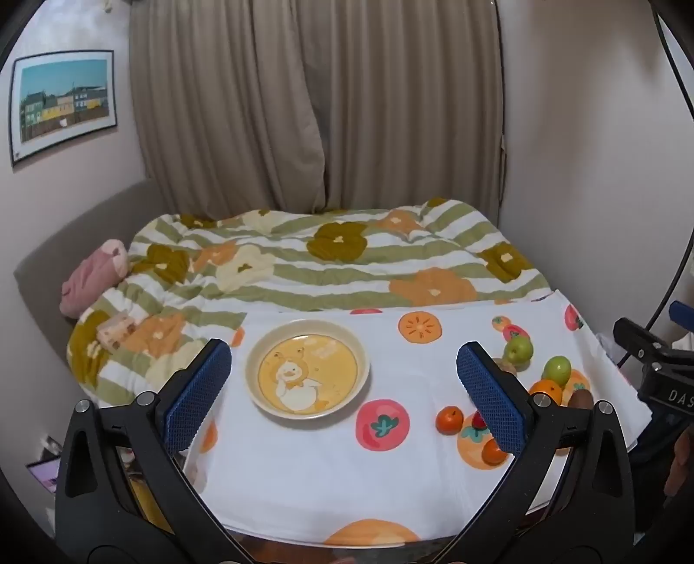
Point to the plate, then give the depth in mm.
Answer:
(260, 390), 366 mm

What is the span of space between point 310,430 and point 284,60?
1370mm

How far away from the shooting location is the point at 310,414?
0.309 m

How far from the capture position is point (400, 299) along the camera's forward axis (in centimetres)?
80.8

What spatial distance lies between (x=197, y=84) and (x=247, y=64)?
0.329m

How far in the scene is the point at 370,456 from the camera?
0.919ft

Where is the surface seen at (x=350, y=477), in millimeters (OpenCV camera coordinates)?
(7, 266, 256)

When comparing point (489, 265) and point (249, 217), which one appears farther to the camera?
point (249, 217)

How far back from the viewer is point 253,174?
52.32 inches

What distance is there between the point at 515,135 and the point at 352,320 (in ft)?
4.355

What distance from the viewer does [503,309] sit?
49.2cm

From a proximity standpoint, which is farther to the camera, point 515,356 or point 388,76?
point 388,76

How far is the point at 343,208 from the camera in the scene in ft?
4.850

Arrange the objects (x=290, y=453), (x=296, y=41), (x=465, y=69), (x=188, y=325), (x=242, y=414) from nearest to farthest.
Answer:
(x=290, y=453)
(x=242, y=414)
(x=188, y=325)
(x=296, y=41)
(x=465, y=69)

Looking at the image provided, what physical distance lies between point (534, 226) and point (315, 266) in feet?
3.499

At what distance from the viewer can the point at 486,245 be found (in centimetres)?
102.6

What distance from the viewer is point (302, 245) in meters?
1.122

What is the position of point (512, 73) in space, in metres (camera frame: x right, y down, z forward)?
(0.890, -1.017, 0.930)
